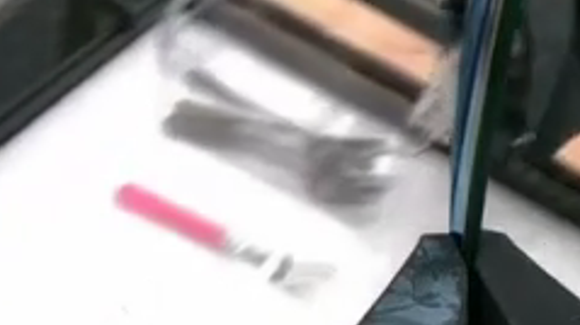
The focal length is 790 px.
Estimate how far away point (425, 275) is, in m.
0.09
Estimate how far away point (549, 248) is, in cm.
79.2
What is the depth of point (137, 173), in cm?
67.4
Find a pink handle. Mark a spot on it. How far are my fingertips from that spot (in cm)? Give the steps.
Where the fingertips would meet: pixel (450, 281), depth ≈ 11.0 cm
Pink handle: pixel (141, 200), depth ≈ 64.8 cm
Ahead = object depth − fingertip depth = 64.8 − 11.0 = 53.8 cm
Right of the fingertips ≈ -20.4 cm
Down from the fingertips ≈ 2.7 cm
Distance = √(ahead² + right² + down²) = √(53.8² + (-20.4)² + 2.7²) = 57.6 cm
